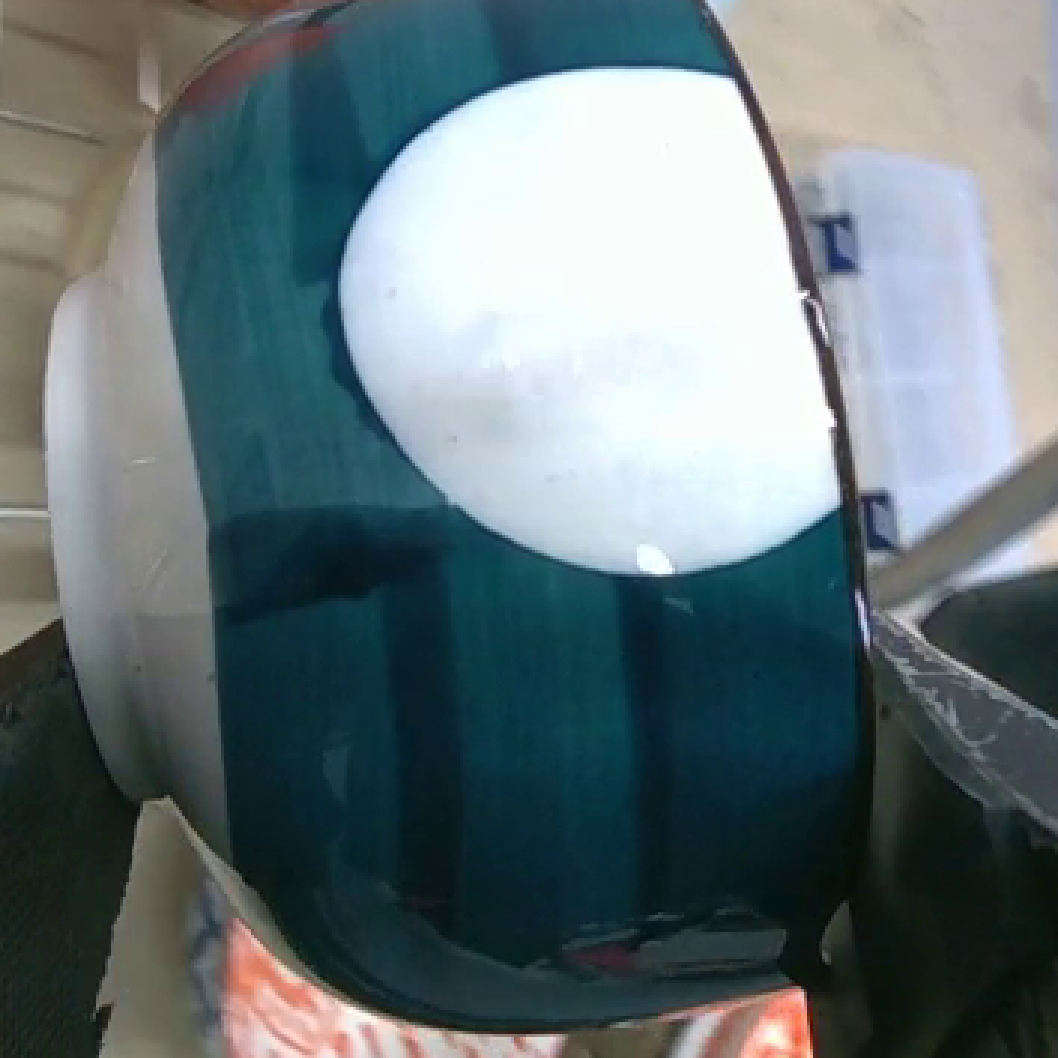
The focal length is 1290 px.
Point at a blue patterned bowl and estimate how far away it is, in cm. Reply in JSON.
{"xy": [461, 560], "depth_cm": 9.4}
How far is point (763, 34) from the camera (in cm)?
59.2
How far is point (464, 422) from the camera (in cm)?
9.5
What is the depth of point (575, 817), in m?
0.10
